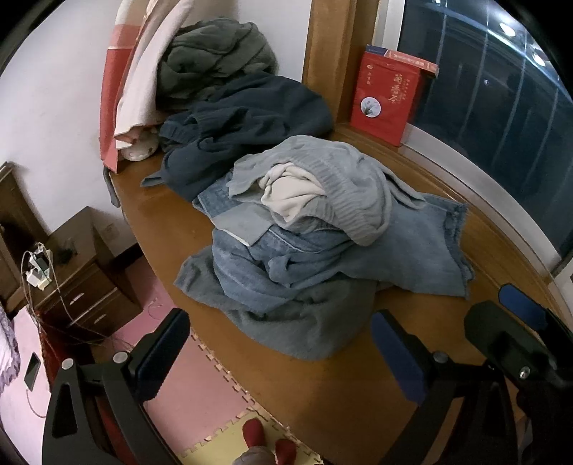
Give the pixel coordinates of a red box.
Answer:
(387, 97)

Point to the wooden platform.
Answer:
(315, 390)

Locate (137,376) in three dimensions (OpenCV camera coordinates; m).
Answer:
(-0.055, 0.050, 0.059)

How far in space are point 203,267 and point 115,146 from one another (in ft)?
0.966

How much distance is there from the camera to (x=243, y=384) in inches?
7.47

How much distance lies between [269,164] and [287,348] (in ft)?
0.634

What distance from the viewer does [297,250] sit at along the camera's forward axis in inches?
8.35

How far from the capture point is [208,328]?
0.713ft

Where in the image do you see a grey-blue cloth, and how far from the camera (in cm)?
(297, 322), 21.1 cm

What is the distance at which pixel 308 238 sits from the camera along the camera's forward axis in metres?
0.212

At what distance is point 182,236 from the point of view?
0.271 m

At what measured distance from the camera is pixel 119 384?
0.163 feet

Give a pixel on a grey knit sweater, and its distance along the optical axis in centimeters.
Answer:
(344, 182), 17.4 centimeters

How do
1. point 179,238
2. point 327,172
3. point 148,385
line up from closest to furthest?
point 148,385
point 327,172
point 179,238

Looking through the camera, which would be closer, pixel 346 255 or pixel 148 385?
pixel 148 385

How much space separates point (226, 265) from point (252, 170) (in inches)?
4.84

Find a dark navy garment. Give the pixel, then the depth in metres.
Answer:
(251,122), 0.279 metres

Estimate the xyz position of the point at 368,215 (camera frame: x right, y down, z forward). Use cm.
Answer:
(6.9, -2.3, 16.7)

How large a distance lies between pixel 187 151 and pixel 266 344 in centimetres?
25.1

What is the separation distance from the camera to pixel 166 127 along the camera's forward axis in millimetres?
254

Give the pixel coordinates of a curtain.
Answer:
(143, 72)

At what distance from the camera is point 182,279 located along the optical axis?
227 millimetres

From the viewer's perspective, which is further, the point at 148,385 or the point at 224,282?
the point at 224,282
